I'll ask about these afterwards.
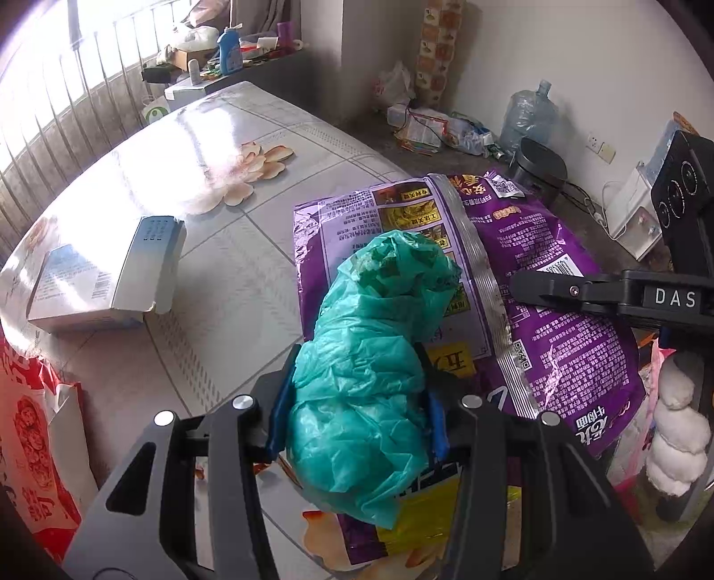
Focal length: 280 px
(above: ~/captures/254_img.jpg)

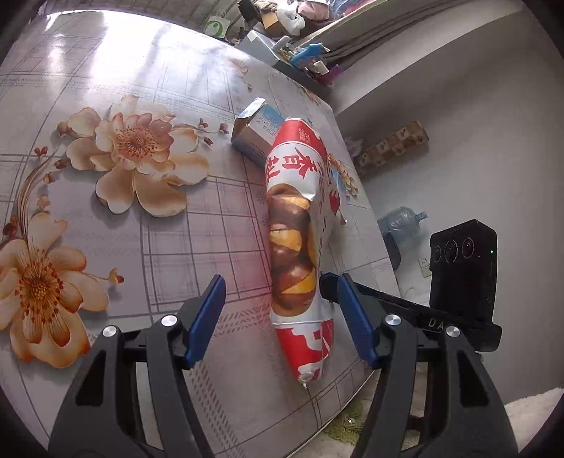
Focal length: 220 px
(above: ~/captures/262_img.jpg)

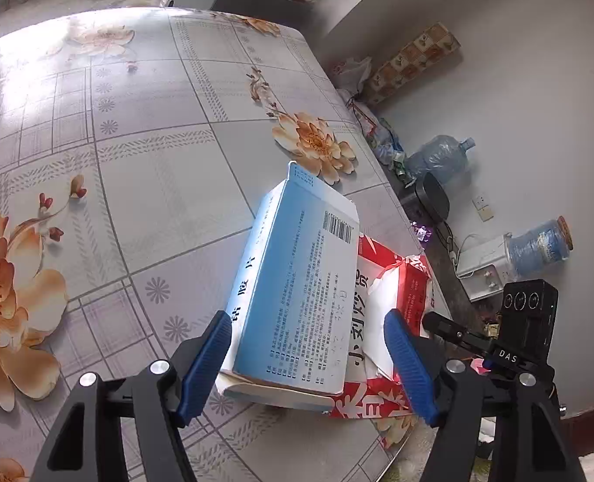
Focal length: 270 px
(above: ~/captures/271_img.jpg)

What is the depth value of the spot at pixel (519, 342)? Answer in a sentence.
The camera is 7.7 inches from the spot at pixel (519, 342).
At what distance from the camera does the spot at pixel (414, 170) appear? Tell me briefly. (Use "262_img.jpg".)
About 59.6 inches.
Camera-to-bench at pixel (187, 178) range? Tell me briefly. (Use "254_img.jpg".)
8.1 inches, roughly.
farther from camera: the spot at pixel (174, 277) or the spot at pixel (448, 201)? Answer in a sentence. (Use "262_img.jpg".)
The spot at pixel (448, 201) is further.
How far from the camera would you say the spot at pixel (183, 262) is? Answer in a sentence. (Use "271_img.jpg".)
I'd estimate 5.9 inches.
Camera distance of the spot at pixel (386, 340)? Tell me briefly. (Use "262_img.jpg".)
Depth: 2.6 inches.
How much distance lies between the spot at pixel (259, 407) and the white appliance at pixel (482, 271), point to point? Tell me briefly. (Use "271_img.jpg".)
Just about 65.7 inches.
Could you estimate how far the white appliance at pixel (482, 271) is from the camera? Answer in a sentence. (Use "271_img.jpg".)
It's about 53.0 inches away.
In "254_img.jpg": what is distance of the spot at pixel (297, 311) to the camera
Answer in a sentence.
That's 5.5 inches.
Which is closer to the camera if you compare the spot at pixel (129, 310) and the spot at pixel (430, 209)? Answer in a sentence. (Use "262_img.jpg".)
The spot at pixel (129, 310) is the nearer one.
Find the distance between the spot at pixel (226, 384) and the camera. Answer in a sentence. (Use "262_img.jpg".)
It's about 4.1 inches away.
